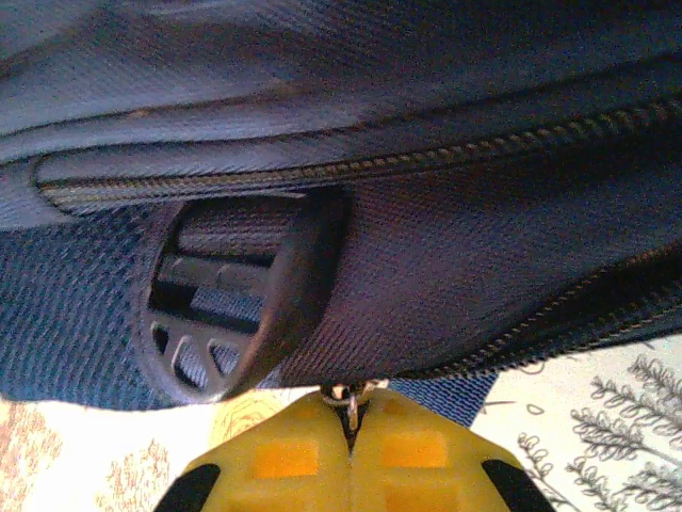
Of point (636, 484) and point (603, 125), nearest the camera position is point (603, 125).
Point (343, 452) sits 66 mm from the camera.
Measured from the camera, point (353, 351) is 84 mm away.
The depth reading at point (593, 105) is 72 mm.
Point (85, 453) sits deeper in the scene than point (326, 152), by 100 mm.
